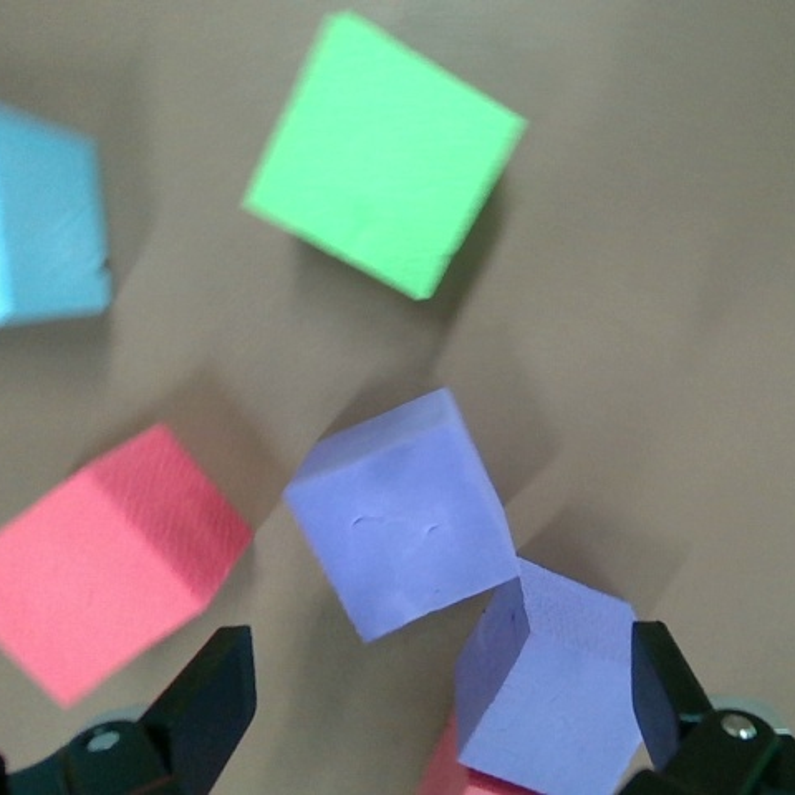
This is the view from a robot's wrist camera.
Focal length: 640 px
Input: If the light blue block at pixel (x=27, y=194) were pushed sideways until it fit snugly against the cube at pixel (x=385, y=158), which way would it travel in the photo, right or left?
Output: right
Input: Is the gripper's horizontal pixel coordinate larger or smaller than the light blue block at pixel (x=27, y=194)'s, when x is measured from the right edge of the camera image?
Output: smaller
